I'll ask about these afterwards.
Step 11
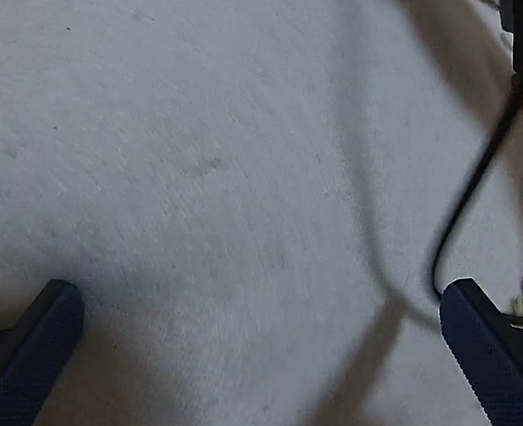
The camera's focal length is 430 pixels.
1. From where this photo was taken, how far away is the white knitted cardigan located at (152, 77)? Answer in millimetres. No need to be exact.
About 98 mm
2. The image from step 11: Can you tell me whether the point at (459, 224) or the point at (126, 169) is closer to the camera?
The point at (126, 169)
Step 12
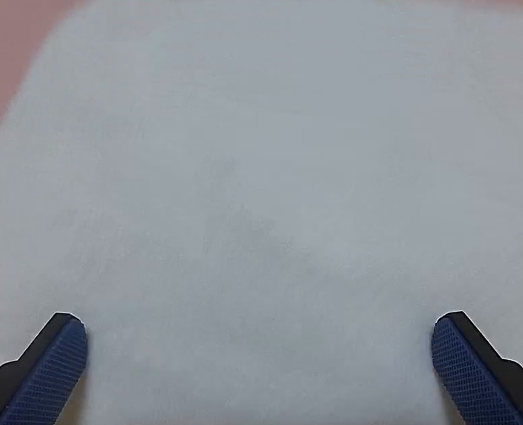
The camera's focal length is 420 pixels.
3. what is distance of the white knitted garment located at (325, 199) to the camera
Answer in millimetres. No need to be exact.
About 146 mm
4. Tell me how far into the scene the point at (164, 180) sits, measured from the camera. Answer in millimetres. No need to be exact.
About 147 mm
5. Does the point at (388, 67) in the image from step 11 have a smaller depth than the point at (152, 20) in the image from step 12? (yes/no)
Yes
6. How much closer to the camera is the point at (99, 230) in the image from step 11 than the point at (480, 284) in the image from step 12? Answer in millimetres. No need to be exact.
37 mm
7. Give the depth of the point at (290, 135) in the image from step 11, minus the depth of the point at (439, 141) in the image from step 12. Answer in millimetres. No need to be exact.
-50 mm
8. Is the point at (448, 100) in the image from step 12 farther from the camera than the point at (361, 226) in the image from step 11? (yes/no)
Yes
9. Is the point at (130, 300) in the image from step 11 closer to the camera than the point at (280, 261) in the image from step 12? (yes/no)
Yes
